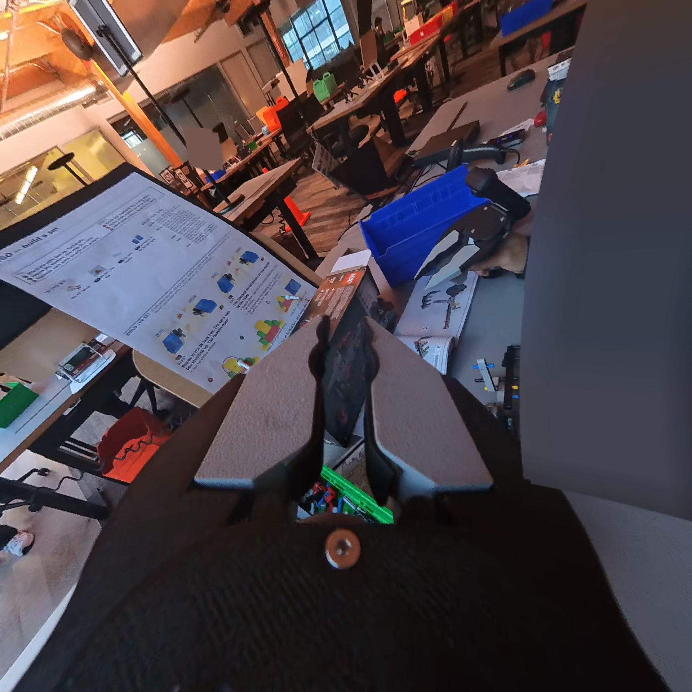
- what is the distance from camera to the spot at x=99, y=54 minus the distance to the spot at x=136, y=173
- approx. 396 centimeters
- What's the z-distance of the spot at x=53, y=564 from the camera?
- approx. 169 centimeters
- Camera-to-spot at x=457, y=300 range?
- approx. 55 centimeters
- distance camera the spot at x=65, y=210
- approx. 46 centimeters
- What's the z-distance of the spot at x=45, y=4 from the camera?
- approx. 364 centimeters
